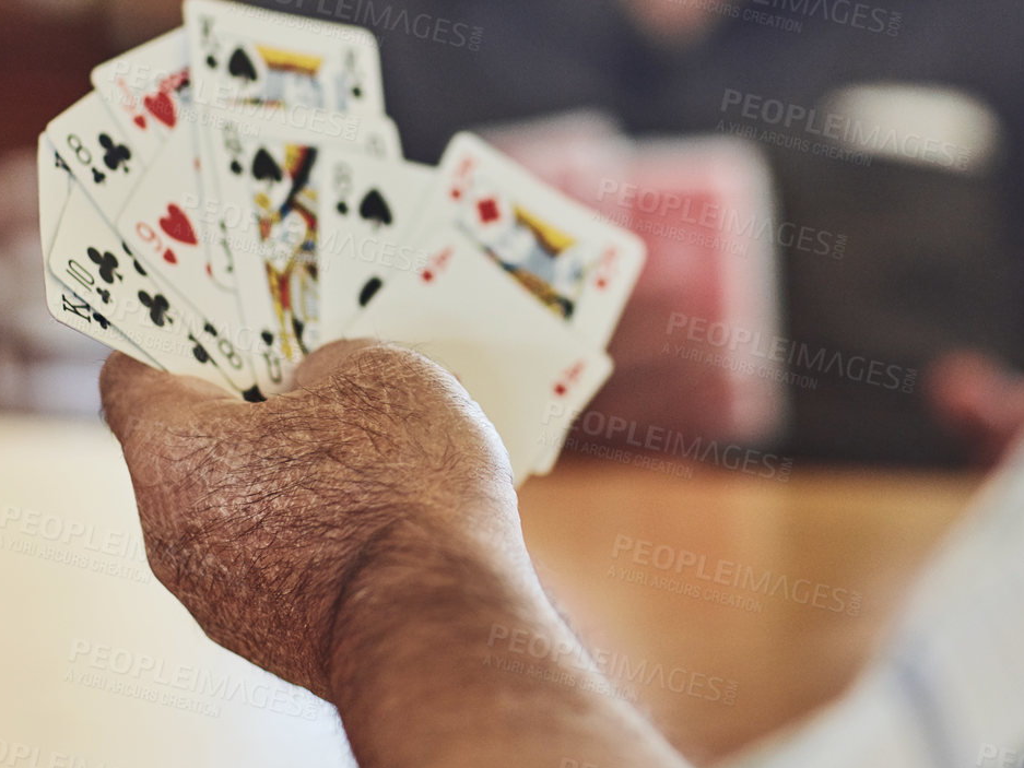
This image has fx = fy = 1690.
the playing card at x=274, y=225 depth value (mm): 484
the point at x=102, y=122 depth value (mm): 461
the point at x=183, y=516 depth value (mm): 437
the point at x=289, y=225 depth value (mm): 485
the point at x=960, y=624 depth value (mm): 295
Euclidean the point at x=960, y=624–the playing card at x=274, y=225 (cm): 26.4
